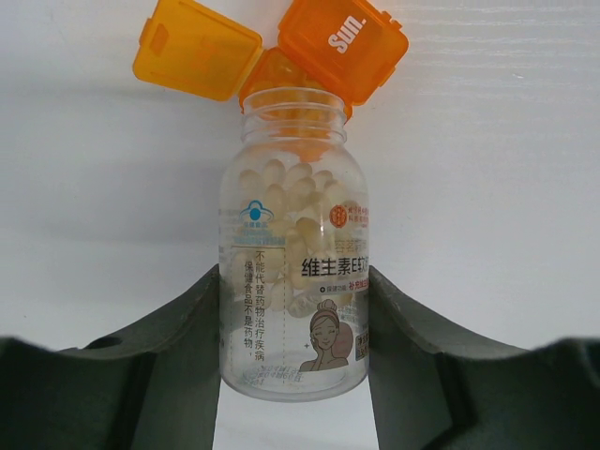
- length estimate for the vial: 3.7 in
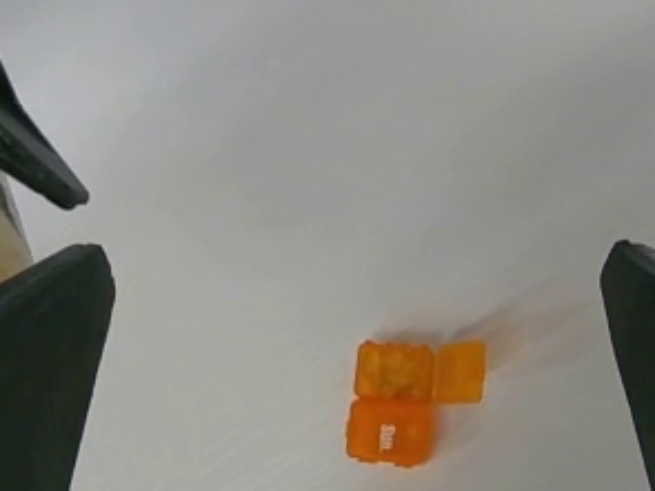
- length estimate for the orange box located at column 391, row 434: 1.6 in
